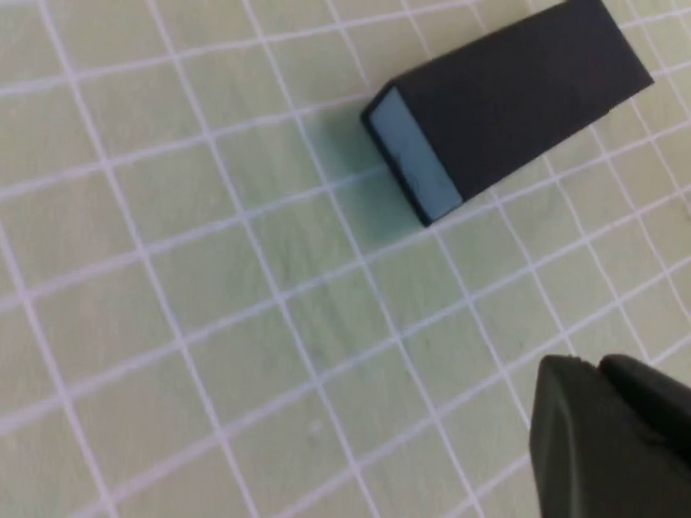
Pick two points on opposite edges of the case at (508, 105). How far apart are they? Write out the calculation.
Real size ≈ 6.7 cm
Endpoints: (469, 43), (539, 155)
Apparent size = √((539 - 469)² + (155 - 43)²) = 132 px
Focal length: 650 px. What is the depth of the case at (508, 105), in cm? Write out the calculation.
Distance = focal length × real size / apparent size = 650 × 6.7 / 132 = 33.0 cm
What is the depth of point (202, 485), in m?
0.26
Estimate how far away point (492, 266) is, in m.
0.35
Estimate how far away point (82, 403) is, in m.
0.25
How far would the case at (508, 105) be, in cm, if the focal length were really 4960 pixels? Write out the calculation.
Distance = focal length × real size / apparent size = 4960 × 6.7 / 132 = 251.8 cm
